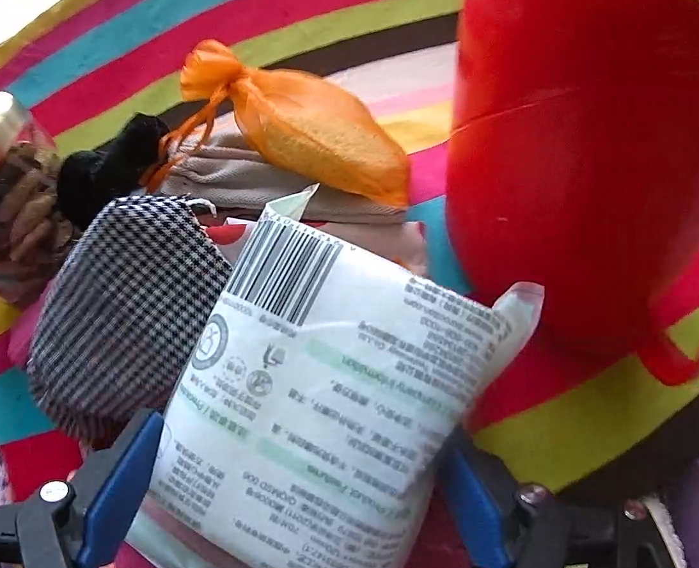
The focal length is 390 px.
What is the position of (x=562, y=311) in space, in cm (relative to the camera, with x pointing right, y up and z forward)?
(9.0, -0.9, 14.8)

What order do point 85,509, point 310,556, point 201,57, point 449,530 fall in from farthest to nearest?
point 201,57
point 449,530
point 310,556
point 85,509

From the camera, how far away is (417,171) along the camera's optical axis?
0.249 meters

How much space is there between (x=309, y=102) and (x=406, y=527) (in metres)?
0.189

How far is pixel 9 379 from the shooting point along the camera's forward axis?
0.207 m

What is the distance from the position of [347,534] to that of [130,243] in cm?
13.3

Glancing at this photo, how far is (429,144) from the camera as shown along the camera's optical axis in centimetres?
26.4

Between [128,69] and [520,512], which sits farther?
[128,69]

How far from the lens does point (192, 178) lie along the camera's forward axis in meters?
0.199

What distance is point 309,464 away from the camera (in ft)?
0.266

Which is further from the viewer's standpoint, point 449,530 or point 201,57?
point 201,57

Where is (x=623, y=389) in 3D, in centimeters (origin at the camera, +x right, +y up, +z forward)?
(14.0, -4.7, 15.6)

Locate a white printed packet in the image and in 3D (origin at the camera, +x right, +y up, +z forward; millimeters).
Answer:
(341, 368), at (-2, -18, 86)

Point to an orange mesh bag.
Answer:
[309, 125]

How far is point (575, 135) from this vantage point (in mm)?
96

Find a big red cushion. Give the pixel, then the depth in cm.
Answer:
(609,163), 9.3 cm

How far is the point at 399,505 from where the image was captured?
0.081 metres

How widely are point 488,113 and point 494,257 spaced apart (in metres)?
0.063

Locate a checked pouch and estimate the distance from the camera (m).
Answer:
(123,316), 0.142 m

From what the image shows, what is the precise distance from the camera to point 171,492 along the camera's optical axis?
82 mm

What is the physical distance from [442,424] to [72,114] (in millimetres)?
472
